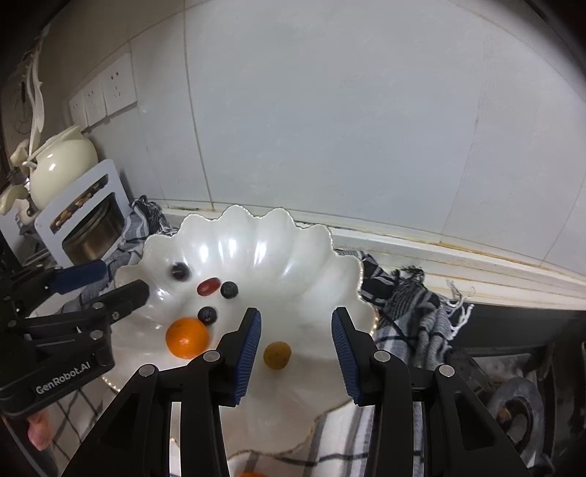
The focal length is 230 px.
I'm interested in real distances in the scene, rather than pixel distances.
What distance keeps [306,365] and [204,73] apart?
1.124 ft

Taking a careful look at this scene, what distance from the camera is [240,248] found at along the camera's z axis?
0.29m

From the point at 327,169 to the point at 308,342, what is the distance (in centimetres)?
19.4

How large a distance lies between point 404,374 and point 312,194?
0.25m

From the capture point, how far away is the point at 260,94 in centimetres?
20.2

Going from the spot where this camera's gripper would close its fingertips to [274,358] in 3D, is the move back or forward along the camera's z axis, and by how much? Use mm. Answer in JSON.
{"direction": "forward", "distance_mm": 64}

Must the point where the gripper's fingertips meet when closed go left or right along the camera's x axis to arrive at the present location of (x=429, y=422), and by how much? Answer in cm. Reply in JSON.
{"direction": "right", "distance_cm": 4.3}

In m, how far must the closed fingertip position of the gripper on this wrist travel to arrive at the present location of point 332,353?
0.10

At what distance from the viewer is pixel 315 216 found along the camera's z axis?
11.92 inches

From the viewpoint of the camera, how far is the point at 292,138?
233 millimetres

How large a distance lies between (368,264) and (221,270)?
0.629 ft

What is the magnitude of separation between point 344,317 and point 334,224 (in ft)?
0.69

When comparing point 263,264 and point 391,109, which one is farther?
point 263,264

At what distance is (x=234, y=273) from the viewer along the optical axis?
11.22 inches

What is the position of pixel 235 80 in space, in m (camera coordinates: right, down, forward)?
(-0.068, -0.192, 0.192)

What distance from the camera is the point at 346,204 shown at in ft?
0.91

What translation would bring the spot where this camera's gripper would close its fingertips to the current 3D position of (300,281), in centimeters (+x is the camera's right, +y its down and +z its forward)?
(0.4, -0.2, 14.2)

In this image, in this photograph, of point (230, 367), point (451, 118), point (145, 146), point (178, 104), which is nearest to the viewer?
point (230, 367)

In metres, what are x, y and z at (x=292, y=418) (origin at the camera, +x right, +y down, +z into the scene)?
(-0.003, 0.130, 0.143)

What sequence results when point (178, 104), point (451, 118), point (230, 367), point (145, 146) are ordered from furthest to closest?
1. point (145, 146)
2. point (178, 104)
3. point (451, 118)
4. point (230, 367)

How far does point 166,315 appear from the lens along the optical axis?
237 millimetres

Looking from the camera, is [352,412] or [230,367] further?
[352,412]

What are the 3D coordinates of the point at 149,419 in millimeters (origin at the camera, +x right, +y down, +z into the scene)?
(-42, 48, 41)

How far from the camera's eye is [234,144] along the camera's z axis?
0.827ft

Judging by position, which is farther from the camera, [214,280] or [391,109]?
[214,280]

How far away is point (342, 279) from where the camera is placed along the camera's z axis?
0.23 meters

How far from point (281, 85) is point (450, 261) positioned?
0.32 metres
